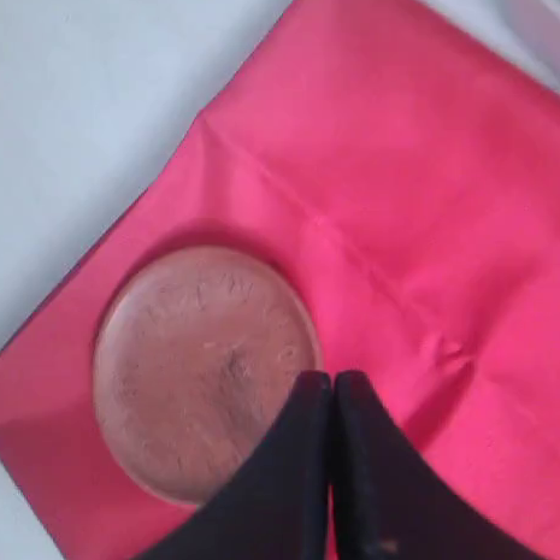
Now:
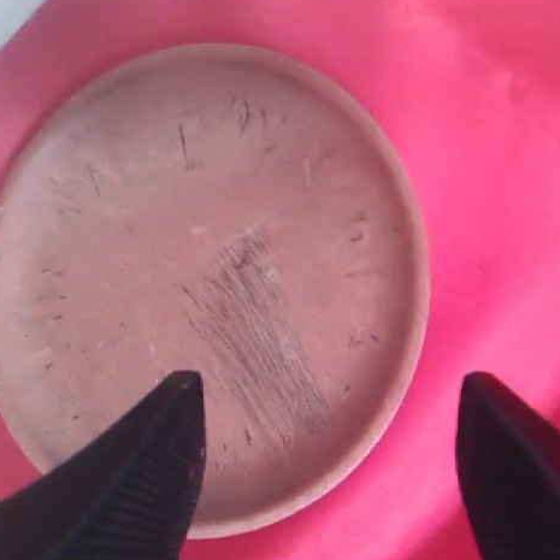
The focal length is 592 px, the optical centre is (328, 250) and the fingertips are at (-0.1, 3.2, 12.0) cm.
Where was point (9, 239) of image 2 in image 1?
[107, 348]
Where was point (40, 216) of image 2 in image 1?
[124, 335]
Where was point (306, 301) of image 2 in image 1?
[264, 386]
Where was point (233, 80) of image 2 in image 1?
[225, 264]
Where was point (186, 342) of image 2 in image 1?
[202, 407]
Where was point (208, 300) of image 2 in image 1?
[214, 384]
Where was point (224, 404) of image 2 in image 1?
[223, 442]
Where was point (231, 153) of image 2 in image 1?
[225, 303]
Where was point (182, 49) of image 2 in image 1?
[199, 245]
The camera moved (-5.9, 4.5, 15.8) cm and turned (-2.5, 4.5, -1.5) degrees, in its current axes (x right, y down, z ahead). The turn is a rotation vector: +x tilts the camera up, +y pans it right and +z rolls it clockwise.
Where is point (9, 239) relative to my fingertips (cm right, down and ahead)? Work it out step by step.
Same point in image 1: (107, 348)
Lens distortion: small
Corrected for the turn = (107, 348) rotated by (2.5, -4.5, 1.5) degrees = (52, 318)
Shift in y = 318 - 239 = 79 px
Pixels from centre = 318 - 250 = 68 px
Depth = (focal length * move down - pixels from centre * move ahead) / shift = (592 * 4.5 - 68 * 15.8) / 79 = (2664 - 1074.4) / 79 = 1589.6 / 79 = 20.1 cm
Right of the camera = (x - centre x) * depth / focal length = (9 - 328) * 20.1 / 592 = -10.8 cm
Down from the camera = (y - centre y) * depth / focal length = (239 - 250) * 20.1 / 592 = -0.4 cm
From the fingertips = (right, down, depth) - fingertips = (-10.8, -0.4, 20.1) - (-0.1, 3.2, 12.0) = (-10.7, -3.6, 8.1) cm
Between the fingers? no
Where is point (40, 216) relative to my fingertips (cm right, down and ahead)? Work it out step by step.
Same point in image 1: (124, 335)
Lens distortion: small
Corrected for the turn = (124, 335) rotated by (2.5, -4.5, 1.5) degrees = (70, 305)
Shift in y = 305 - 216 = 89 px
Pixels from centre = 305 - 250 = 55 px
Depth = (focal length * move down - pixels from centre * move ahead) / shift = (592 * 4.5 - 55 * 15.8) / 89 = (2664 - 869) / 89 = 1795 / 89 = 20.2 cm
Right of the camera = (x - centre x) * depth / focal length = (40 - 328) * 20.2 / 592 = -9.8 cm
Down from the camera = (y - centre y) * depth / focal length = (216 - 250) * 20.2 / 592 = -1.2 cm
From the fingertips = (right, down, depth) - fingertips = (-9.8, -1.2, 20.2) - (-0.1, 3.2, 12.0) = (-9.7, -4.4, 8.2) cm
Between the fingers? no
